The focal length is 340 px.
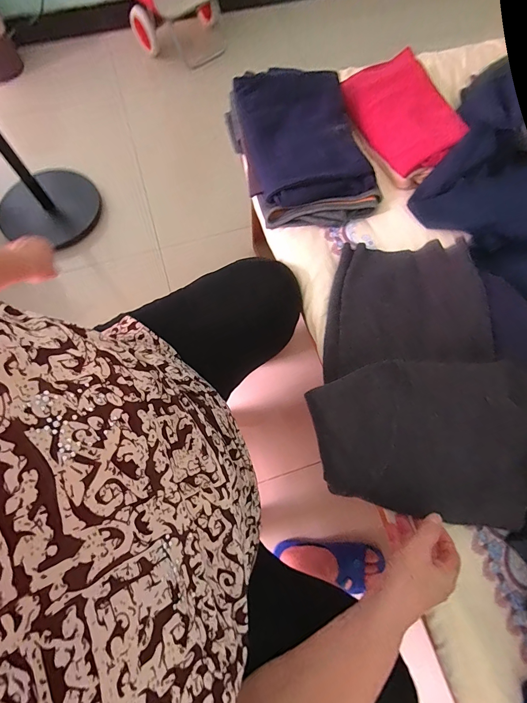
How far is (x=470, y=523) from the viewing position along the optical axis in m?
0.451

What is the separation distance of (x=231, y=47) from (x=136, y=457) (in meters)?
1.925

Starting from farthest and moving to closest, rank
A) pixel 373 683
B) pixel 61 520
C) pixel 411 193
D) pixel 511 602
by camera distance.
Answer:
pixel 411 193, pixel 511 602, pixel 373 683, pixel 61 520

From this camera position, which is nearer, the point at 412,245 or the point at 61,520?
the point at 61,520

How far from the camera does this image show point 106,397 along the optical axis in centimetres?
23.2

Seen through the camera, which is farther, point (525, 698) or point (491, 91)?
point (491, 91)

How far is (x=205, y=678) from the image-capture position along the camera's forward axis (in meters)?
0.212

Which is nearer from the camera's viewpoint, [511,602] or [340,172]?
[511,602]

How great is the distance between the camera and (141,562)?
0.211 meters

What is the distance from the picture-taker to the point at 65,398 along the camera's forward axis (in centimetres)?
21.2

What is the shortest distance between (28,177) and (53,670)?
1.320m

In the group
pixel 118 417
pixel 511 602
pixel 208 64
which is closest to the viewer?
pixel 118 417

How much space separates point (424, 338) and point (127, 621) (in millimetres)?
492

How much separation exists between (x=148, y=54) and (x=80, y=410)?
1.898 meters

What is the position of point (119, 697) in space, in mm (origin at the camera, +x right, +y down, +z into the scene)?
(-77, 185, 179)

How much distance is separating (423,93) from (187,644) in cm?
88.3

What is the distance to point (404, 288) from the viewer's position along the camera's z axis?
552 mm

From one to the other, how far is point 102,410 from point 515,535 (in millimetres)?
560

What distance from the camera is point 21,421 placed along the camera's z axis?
19.1cm

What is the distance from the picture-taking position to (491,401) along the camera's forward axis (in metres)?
0.468

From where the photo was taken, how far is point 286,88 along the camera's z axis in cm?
62.8

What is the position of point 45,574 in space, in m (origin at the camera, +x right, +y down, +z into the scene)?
(-0.115, 0.118, 0.177)

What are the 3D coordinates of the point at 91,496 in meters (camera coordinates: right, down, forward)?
(-0.104, 0.087, 0.202)
